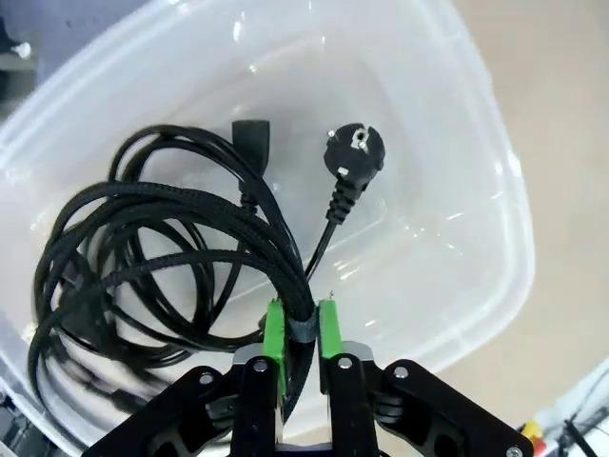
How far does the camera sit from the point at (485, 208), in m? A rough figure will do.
0.23

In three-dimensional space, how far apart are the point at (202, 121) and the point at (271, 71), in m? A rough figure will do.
0.06

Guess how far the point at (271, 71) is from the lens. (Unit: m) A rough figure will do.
0.21

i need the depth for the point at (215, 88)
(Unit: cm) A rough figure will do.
21

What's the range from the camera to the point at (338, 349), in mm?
117

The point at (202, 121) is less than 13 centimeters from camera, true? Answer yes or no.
no

